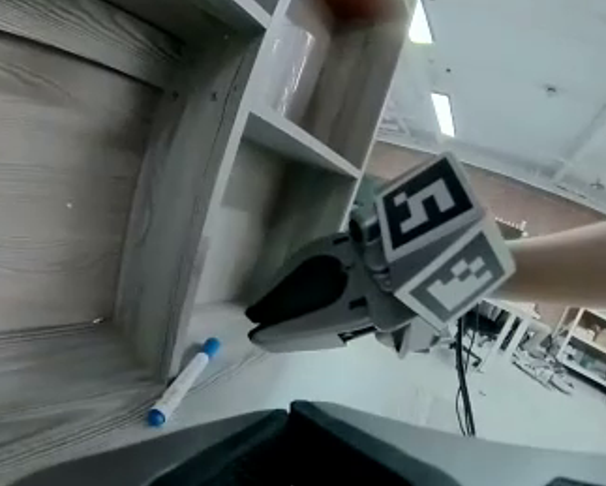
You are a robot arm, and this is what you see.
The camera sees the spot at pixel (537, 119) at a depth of 276.3 cm.
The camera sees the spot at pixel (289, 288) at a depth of 24.1 cm.
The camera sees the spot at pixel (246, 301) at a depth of 49.8 cm.
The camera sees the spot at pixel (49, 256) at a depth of 22.3 cm.
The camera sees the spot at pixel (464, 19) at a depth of 192.6 cm.
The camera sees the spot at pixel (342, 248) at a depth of 23.1 cm.
